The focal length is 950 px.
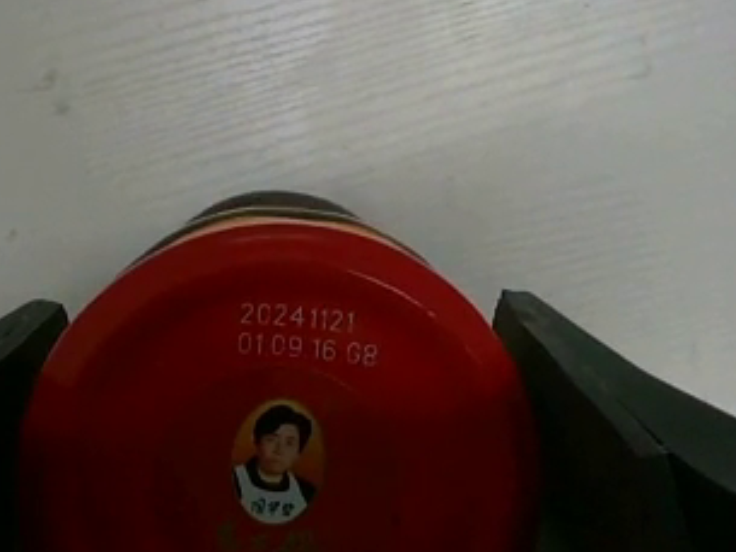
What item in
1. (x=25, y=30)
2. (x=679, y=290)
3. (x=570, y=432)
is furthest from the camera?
(x=679, y=290)

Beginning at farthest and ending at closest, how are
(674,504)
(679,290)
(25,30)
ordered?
(679,290) > (25,30) > (674,504)

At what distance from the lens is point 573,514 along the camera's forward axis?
4.37 inches

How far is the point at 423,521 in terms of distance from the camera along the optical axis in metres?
0.116

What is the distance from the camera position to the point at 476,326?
119mm

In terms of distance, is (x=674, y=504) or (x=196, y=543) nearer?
(x=674, y=504)

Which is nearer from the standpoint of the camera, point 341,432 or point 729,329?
point 341,432

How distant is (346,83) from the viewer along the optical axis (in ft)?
0.814

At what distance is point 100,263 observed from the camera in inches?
9.69

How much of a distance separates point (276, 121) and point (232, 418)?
0.474ft

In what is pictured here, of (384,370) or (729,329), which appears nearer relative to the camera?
(384,370)

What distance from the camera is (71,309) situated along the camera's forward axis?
0.247m

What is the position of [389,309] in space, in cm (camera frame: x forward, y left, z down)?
(11.7, -0.2, 0.4)

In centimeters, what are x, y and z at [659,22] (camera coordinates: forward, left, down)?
(25.6, -7.9, -6.9)

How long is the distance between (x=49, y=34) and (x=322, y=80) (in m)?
0.072

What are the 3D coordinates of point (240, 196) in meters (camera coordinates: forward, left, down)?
(0.246, 0.034, -0.021)

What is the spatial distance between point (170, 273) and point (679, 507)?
0.064m

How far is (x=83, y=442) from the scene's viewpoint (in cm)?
11.3

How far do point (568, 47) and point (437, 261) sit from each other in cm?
6.7

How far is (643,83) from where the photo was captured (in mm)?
257

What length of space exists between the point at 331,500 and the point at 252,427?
0.013m

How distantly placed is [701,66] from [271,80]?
0.116 m

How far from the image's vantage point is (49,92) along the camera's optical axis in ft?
0.786
